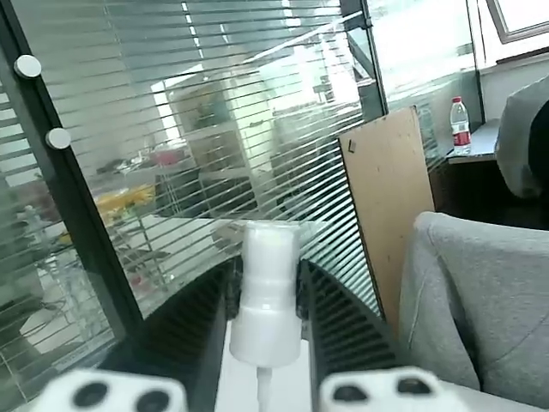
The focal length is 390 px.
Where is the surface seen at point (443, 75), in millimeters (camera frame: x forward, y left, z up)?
(1466, -607, 495)

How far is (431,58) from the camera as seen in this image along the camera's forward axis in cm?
140.2

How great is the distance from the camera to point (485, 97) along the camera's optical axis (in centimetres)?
172.4

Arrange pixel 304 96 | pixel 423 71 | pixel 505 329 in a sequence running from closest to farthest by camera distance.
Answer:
1. pixel 505 329
2. pixel 304 96
3. pixel 423 71

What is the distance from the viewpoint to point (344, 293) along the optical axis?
0.112 meters

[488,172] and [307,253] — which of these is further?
[488,172]

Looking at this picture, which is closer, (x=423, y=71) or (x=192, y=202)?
(x=192, y=202)

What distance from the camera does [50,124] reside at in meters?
0.557

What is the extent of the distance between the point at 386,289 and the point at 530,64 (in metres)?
1.164

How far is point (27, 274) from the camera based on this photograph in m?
0.572

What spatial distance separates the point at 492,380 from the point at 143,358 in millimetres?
545

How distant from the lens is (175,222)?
0.722m

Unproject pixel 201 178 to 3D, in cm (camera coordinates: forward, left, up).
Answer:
(75.4, 15.8, 5.3)

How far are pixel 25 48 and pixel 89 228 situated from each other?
0.270 meters

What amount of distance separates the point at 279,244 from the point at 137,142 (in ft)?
1.966

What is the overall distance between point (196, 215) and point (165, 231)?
0.227 feet

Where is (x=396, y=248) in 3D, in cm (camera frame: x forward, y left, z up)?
(121.1, -35.8, -13.2)

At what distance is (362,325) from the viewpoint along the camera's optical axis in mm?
98

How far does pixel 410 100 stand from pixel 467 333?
0.960 meters

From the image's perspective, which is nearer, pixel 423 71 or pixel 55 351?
pixel 55 351

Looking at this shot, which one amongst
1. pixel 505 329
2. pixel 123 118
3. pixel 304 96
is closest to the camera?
pixel 505 329

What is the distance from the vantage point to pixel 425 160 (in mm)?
1329

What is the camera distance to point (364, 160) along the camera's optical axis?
1087 millimetres
